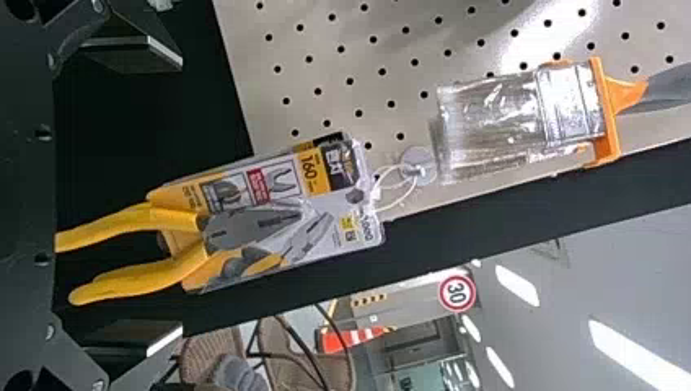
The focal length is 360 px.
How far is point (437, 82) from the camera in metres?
0.304

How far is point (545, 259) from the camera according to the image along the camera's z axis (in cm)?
349.7

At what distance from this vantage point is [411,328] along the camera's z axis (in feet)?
16.145

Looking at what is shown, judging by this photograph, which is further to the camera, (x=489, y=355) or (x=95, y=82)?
(x=489, y=355)

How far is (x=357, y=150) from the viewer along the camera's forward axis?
0.237 meters

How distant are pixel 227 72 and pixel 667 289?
2878 millimetres

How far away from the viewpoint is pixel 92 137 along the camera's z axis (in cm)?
33.1

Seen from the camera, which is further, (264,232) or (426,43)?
(426,43)

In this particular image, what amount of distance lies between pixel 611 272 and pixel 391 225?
10.046 ft

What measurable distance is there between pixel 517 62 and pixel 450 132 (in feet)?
0.476

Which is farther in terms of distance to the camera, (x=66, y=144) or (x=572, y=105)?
(x=66, y=144)

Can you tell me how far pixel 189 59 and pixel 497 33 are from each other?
27.6 cm

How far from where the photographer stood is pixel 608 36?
29.6cm

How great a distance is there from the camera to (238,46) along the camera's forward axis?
311 mm

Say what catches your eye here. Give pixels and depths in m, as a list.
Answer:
- paint brush (528, 114): 0.207 m
- packaged yellow pliers (237, 227): 0.220 m

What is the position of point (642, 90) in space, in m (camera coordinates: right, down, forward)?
(0.174, -0.062, 0.210)

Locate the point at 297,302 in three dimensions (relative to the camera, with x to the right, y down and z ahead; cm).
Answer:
(-5.1, 10.4, 33.8)

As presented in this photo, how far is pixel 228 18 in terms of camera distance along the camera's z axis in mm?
311
